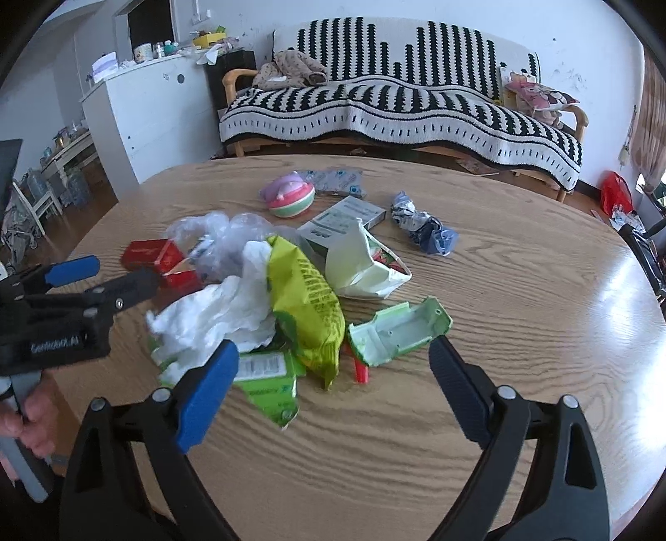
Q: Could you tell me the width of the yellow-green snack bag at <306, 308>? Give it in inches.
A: Roughly 1.4 in.
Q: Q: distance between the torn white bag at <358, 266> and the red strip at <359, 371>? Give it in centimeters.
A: They're about 7.4 cm apart.
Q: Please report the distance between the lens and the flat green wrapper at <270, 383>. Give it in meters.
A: 0.152 m or so.
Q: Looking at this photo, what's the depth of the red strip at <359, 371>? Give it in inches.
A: Close to 6.7 in.
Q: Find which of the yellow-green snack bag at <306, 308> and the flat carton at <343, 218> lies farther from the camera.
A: The flat carton lies farther out.
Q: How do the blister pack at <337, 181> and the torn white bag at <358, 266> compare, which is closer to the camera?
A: The torn white bag is in front.
